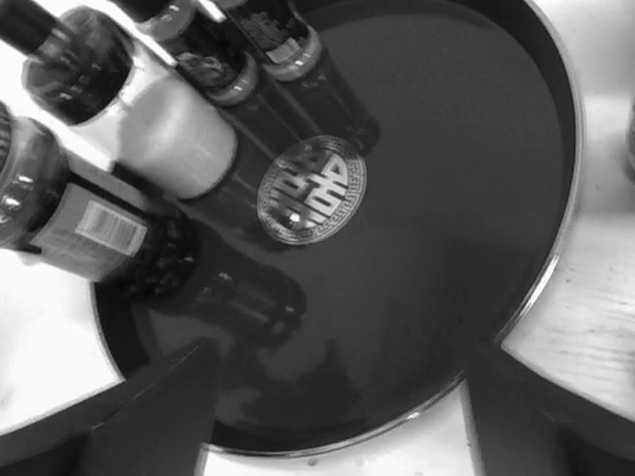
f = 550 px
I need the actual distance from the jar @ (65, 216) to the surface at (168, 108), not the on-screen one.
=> 86mm
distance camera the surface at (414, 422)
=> 243mm
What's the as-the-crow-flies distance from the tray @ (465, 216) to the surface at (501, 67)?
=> 88mm
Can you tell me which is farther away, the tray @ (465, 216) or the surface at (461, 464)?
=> the tray @ (465, 216)
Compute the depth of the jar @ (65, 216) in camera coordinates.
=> 271mm
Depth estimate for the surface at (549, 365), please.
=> 224mm
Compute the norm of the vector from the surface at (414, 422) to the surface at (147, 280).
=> 174mm
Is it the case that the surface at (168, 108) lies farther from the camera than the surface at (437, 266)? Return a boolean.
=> true
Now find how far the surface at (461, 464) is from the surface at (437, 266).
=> 92mm
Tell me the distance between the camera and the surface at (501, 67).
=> 290mm
